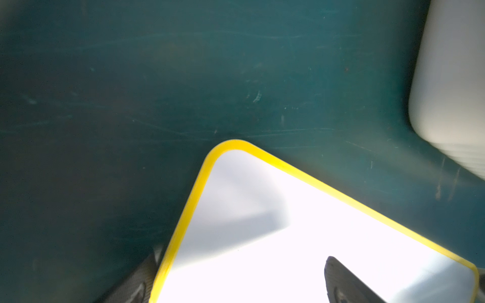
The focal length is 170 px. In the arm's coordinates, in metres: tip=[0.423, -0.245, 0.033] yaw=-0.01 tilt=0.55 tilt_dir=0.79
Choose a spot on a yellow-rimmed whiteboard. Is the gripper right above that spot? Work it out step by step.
Yellow-rimmed whiteboard: pixel (265, 222)
Going straight down, the gripper lands at: (231, 244)
Offset right in the image ~ 0.025 m
Offset up in the image ~ 0.009 m
Image right, in the arm's axes = (cos(yaw), sin(yaw)) = (cos(-0.01), sin(-0.01)) = (1.000, -0.010)
Image up, in the arm's axes = (-sin(yaw), cos(yaw)) = (0.010, 1.000)
Move = offset right * image right + offset up * image up = 0.025 * (1.000, -0.010) + 0.009 * (0.010, 1.000) = (0.025, 0.009) m
New position = tip + move = (0.423, -0.245) + (0.025, 0.009) = (0.448, -0.236) m
Length of the move = sqrt(0.025**2 + 0.009**2) = 0.027 m
Lined up (within 0.02 m)? 0.027 >= 0.02, so no
